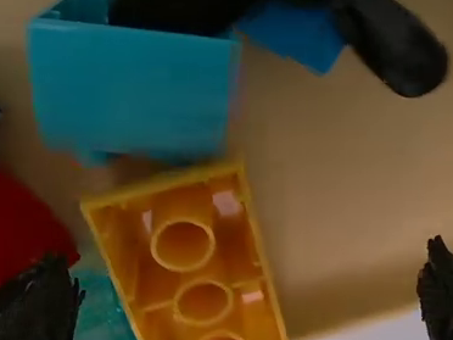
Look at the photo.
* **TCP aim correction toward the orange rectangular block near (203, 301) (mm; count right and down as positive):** -8, 14
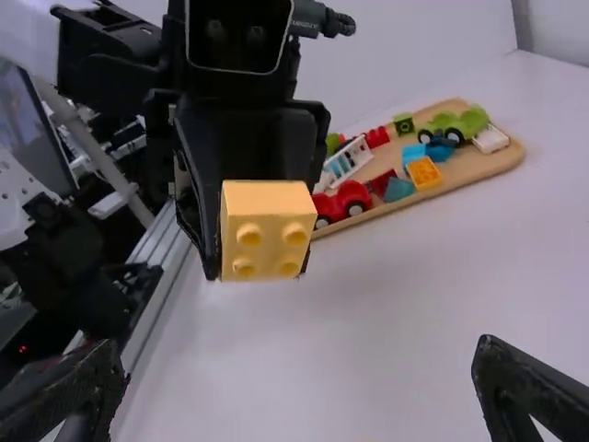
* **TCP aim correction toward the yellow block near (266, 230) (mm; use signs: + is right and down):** -11, -17
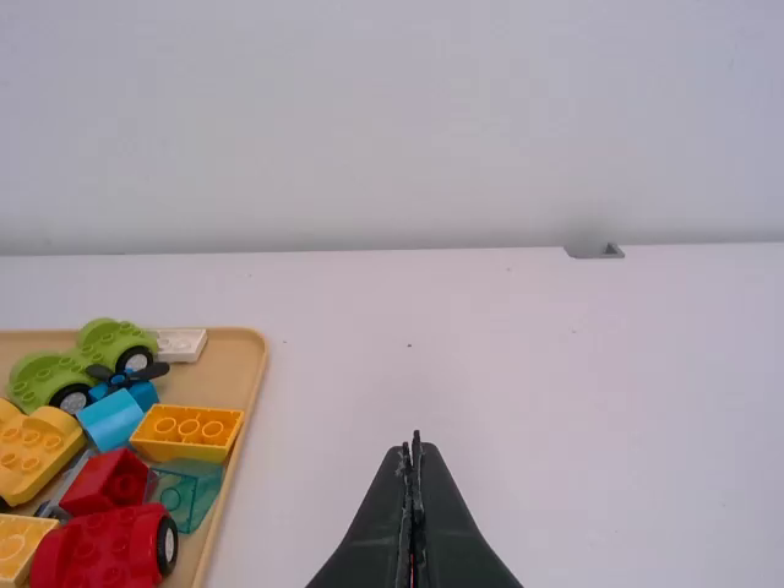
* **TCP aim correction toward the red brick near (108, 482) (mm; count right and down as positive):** -165, 136
